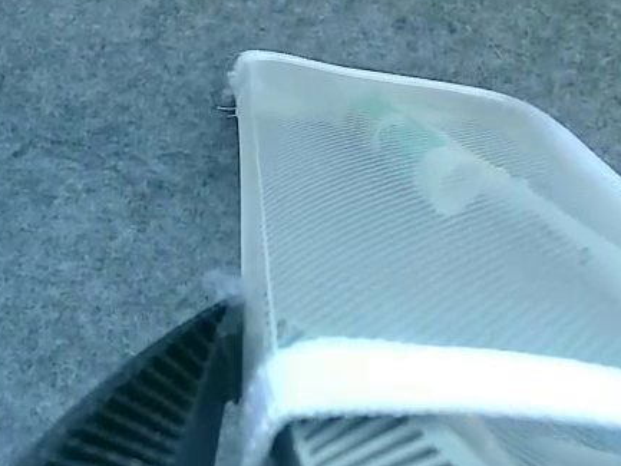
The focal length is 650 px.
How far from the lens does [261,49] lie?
0.30m

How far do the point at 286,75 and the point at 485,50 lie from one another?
9.5 cm

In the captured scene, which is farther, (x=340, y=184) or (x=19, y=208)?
(x=19, y=208)

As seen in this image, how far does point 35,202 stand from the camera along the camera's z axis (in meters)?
0.28

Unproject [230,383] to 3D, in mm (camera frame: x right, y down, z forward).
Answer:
(-15, 28, 120)

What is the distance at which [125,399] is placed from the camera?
0.325 feet

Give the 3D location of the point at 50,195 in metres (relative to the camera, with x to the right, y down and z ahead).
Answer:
(-0.114, -0.016, 0.280)

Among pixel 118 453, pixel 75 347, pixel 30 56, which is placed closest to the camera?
pixel 118 453

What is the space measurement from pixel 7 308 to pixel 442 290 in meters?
0.18

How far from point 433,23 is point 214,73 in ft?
0.35

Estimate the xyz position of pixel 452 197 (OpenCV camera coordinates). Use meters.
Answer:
(0.053, -0.013, 0.245)

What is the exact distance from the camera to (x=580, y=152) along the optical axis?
0.28m

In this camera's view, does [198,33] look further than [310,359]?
Yes

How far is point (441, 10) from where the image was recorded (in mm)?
309

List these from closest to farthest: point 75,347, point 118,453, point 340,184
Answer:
point 118,453 → point 340,184 → point 75,347

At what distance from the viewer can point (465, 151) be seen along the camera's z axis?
0.27 meters

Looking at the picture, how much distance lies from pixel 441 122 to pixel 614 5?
113 mm

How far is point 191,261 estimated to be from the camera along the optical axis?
0.28 m

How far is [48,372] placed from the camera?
262 mm

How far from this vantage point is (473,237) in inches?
9.10

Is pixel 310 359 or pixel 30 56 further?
pixel 30 56

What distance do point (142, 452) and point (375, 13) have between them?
0.856ft

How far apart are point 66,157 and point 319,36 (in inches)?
5.05
